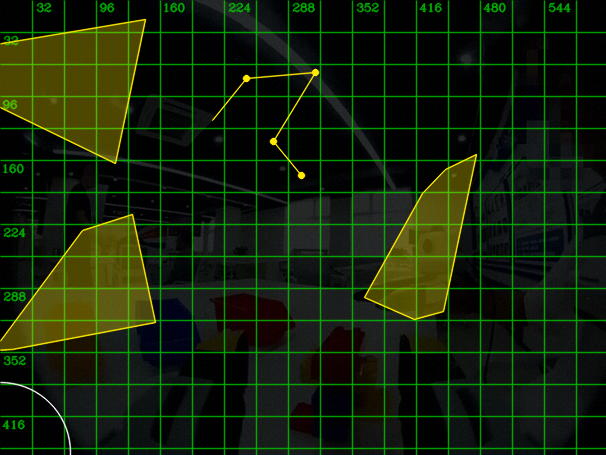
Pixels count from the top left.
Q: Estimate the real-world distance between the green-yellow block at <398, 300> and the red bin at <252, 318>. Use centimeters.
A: 26.4 cm.
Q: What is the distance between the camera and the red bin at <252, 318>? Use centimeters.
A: 34.5 cm.
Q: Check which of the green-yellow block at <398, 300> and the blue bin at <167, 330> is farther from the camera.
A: The blue bin.
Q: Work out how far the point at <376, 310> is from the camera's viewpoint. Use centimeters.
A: 63.1 cm.
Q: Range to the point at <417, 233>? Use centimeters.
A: 419.6 cm.
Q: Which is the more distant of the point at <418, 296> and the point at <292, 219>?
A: The point at <292, 219>.
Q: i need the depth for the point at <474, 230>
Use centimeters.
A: 331.8 cm.
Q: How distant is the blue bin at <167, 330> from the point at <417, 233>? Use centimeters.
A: 470.7 cm.
